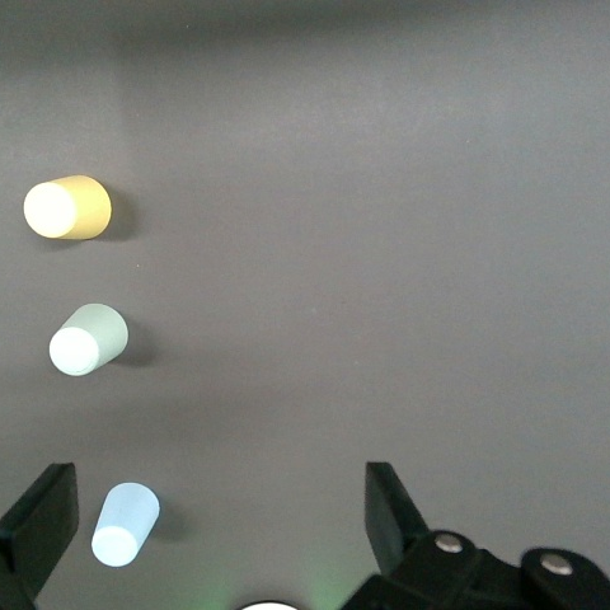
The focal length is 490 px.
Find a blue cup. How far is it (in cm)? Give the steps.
Position in the image: (125, 524)
Endpoints: (100, 515), (148, 534)
Size in pixels = √((148 - 100)² + (534 - 515)²) = 52 px
Actual size ≈ 6.7 cm
Depth = focal length · actual size / size in pixels = 490 · 6.7 / 52 = 63.1 cm
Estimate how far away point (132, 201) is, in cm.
58.7
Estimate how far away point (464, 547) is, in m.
0.103
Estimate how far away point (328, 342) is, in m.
0.619
